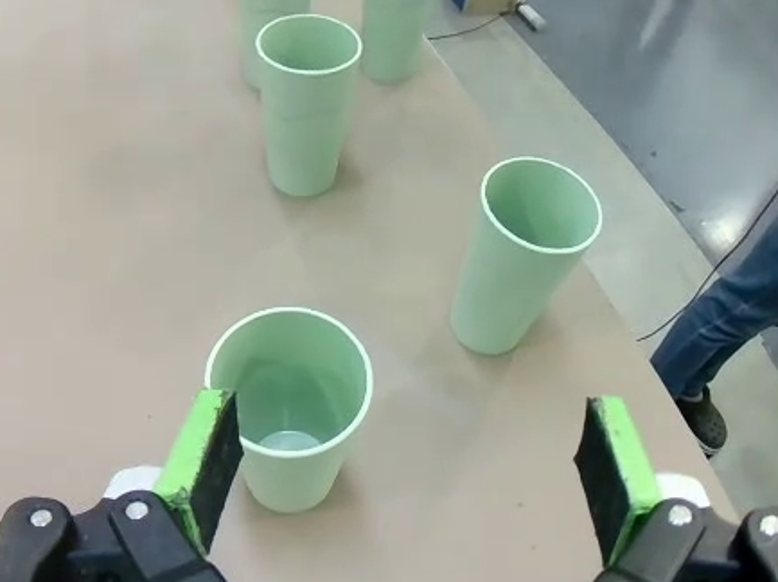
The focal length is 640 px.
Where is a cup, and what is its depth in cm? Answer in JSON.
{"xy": [538, 218], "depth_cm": 48.3}
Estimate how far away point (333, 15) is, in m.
0.842
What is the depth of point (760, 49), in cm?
287.3
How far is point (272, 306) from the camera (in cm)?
54.6
